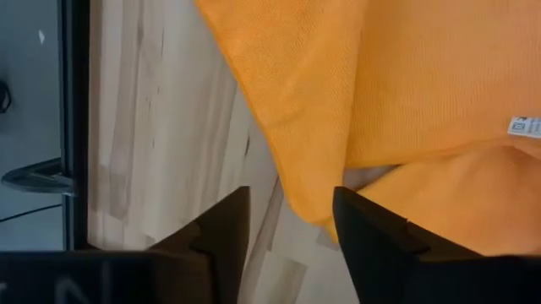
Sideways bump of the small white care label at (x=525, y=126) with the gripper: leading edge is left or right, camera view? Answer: Right
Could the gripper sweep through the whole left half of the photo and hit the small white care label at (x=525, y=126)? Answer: No
